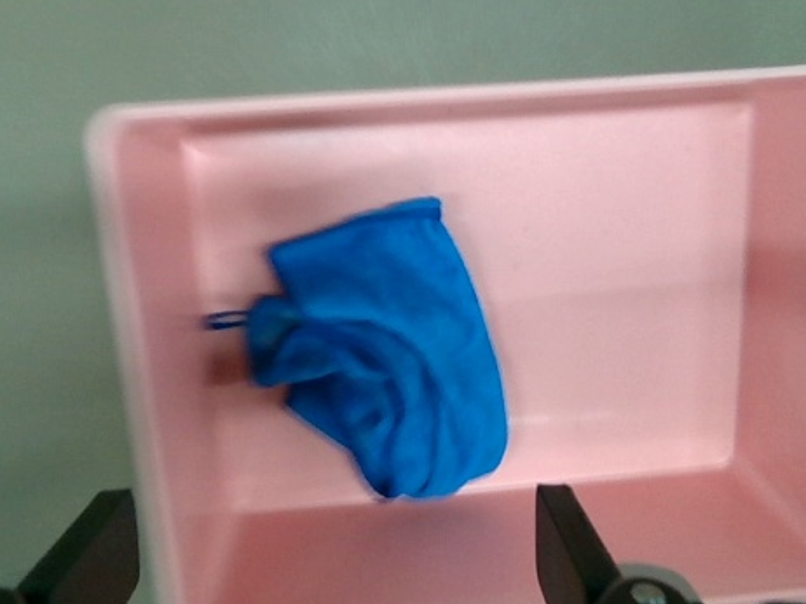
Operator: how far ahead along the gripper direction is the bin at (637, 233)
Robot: Estimated 0.211m.
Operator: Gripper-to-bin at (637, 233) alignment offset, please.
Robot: 0.154m to the right and 0.046m up should do it.
